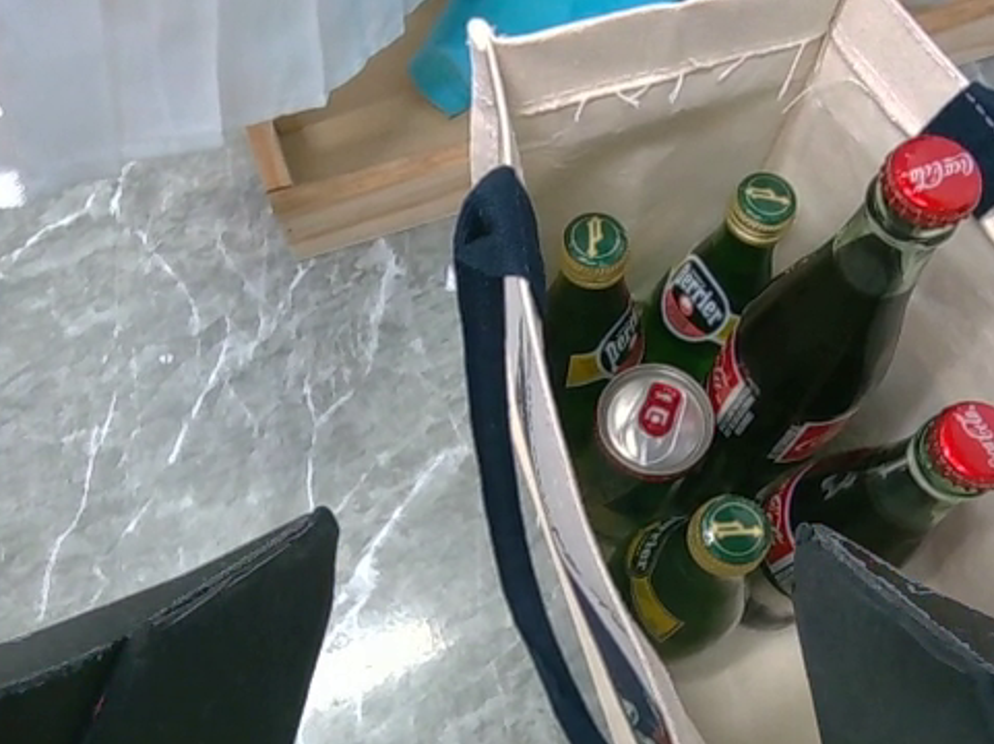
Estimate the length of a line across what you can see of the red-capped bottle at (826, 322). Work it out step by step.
Physical size ≈ 5.4 cm
Edges: (776, 280), (885, 371)
Apparent size = √((885 − 776)² + (371 − 280)²) = 142 px
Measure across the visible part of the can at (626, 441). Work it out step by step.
Physical size ≈ 4.3 cm
Edges: (595, 418), (674, 478)
Apparent size = √((674 − 595)² + (478 − 418)²) = 99 px
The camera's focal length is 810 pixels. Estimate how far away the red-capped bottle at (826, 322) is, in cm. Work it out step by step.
Distance = focal length × physical size / apparent size = 810 × 5.4 / 142 = 30.8 cm
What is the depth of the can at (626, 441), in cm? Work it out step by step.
Distance = focal length × physical size / apparent size = 810 × 4.3 / 99 = 35.2 cm
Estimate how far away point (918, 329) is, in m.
0.342
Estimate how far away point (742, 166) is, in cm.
35.6
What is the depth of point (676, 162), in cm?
34.9
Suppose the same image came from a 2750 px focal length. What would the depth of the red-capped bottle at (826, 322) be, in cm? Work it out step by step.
Distance = focal length × physical size / apparent size = 2750 × 5.4 / 142 = 104.6 cm
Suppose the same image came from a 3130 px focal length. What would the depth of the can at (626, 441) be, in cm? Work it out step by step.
Distance = focal length × physical size / apparent size = 3130 × 4.3 / 99 = 135.9 cm
